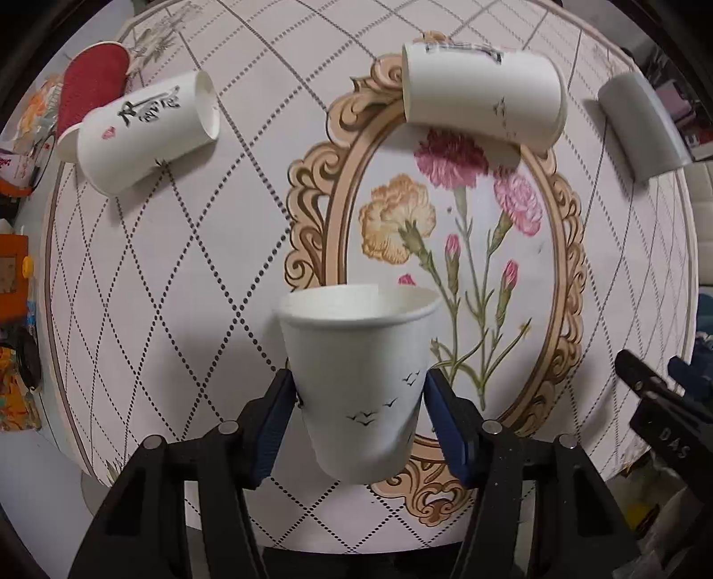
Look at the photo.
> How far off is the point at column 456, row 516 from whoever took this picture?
approximately 170 mm
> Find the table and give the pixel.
column 223, row 267
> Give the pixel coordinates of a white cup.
column 481, row 105
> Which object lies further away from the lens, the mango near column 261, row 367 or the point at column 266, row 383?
can't see any mango
